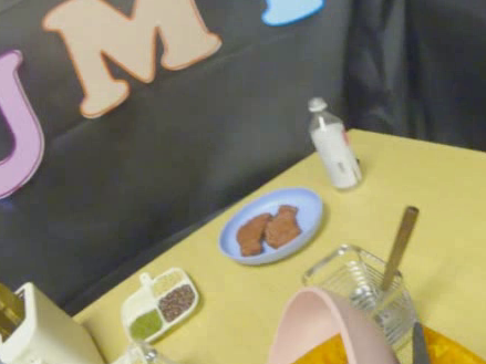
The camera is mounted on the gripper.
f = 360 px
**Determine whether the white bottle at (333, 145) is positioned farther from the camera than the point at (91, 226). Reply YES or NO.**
NO.

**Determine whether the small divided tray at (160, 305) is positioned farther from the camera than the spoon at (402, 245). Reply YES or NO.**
YES.

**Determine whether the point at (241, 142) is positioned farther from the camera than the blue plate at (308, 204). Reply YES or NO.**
YES.

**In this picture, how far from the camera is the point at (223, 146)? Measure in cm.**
97.2cm.

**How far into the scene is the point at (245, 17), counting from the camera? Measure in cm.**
89.0cm.

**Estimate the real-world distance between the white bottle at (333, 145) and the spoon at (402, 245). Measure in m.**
0.389m.

